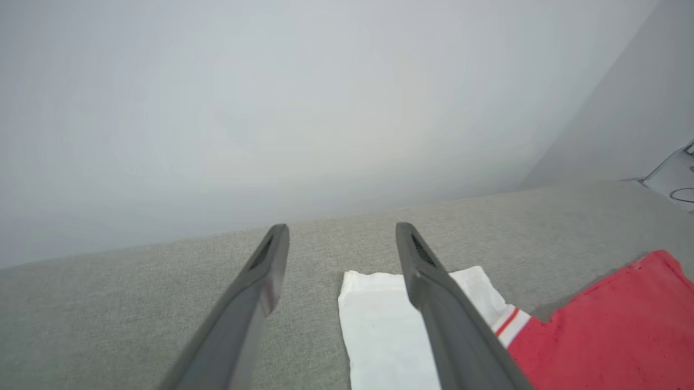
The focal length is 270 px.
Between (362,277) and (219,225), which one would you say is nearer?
(362,277)

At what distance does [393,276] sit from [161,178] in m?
0.315

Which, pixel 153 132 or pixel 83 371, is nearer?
pixel 83 371

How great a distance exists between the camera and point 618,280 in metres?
0.316

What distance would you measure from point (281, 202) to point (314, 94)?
184 millimetres

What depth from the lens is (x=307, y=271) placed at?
0.282 meters

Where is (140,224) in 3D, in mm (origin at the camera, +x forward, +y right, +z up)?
(385, -298, -43)

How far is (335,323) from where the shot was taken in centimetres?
24.4

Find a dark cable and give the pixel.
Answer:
(685, 191)

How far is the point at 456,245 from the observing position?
32.5 centimetres

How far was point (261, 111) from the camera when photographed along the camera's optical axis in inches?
12.55

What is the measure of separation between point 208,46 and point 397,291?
1.007ft

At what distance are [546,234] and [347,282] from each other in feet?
0.954

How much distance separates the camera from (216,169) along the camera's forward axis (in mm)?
358

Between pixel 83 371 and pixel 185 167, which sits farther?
pixel 185 167

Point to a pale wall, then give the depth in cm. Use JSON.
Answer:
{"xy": [270, 105], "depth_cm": 31.8}

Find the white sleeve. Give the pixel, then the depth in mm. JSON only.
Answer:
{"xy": [381, 326], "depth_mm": 244}

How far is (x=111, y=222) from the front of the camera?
371 millimetres

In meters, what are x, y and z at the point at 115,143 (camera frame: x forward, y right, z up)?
(0.300, -0.266, 0.059)

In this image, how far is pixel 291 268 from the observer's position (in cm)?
28.3
